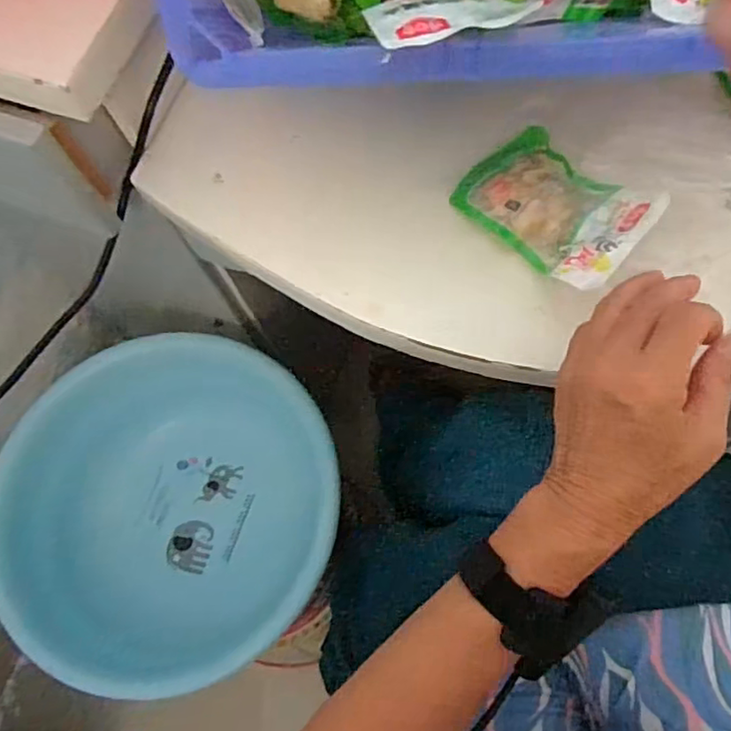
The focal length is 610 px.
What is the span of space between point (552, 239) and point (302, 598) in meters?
0.41

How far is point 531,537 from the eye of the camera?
305 mm

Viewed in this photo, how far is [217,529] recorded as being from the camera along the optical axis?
73.2 centimetres

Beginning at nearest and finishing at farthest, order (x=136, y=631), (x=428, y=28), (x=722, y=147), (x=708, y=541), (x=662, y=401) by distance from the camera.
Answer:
(x=662, y=401) → (x=428, y=28) → (x=722, y=147) → (x=708, y=541) → (x=136, y=631)

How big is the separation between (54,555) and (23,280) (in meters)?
0.35

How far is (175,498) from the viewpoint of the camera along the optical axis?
75.0cm

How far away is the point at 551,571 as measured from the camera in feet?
0.99

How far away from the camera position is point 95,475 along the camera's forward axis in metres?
0.72

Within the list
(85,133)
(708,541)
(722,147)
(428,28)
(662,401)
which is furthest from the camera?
(85,133)

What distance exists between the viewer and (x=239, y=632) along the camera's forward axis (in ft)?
1.94

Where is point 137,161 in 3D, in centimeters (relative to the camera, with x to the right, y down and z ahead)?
(-16.6, -14.8, 46.8)

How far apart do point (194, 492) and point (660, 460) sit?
591 mm

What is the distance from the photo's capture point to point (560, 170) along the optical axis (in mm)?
402

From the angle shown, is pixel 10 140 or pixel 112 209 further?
pixel 112 209

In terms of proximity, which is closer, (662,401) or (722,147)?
(662,401)

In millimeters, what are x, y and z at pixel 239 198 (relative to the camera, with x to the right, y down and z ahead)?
(-89, -118, 450)

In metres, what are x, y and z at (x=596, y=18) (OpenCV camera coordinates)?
(0.131, -0.194, 0.348)

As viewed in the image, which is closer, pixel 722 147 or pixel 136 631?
pixel 722 147

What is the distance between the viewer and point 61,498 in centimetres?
68.9

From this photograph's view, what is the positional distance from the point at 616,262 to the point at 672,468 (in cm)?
13.7

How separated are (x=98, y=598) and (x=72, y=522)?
9.1 cm

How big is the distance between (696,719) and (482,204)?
0.37 m

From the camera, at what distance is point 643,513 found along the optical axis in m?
0.29
